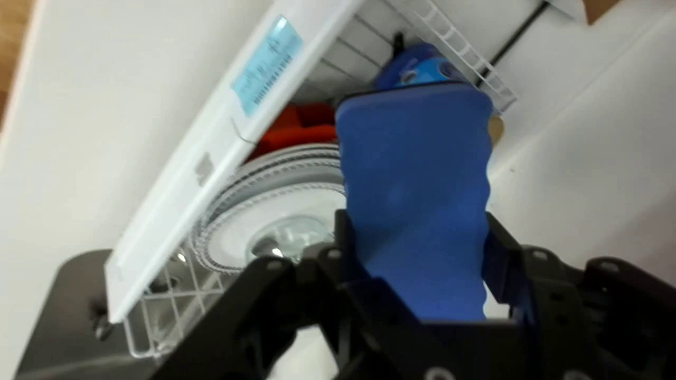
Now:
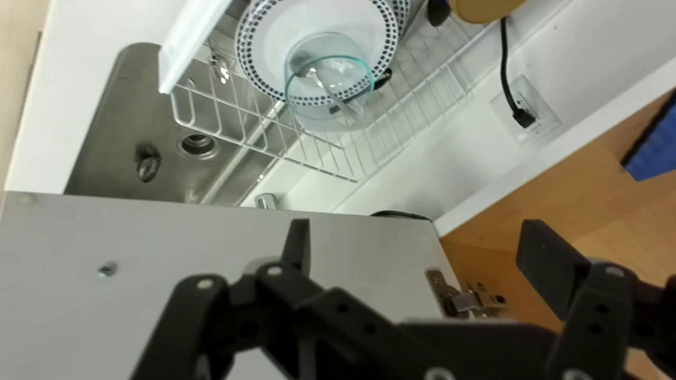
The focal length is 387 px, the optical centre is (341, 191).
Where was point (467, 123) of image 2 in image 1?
hidden
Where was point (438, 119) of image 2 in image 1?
hidden
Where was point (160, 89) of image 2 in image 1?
[113, 320]
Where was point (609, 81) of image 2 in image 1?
[573, 234]
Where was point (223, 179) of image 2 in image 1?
[191, 312]
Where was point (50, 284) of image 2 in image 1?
out of view
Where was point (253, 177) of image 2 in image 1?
hidden
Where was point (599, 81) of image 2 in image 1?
[564, 233]
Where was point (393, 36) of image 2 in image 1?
hidden
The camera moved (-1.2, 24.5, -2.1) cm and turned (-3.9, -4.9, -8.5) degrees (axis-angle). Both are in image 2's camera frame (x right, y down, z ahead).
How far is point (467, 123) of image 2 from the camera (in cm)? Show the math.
Match in image 1: hidden, so can't triangulate
Depth: about 72.8 cm
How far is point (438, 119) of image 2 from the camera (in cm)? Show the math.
Match in image 1: hidden, so can't triangulate
Depth: about 77.7 cm
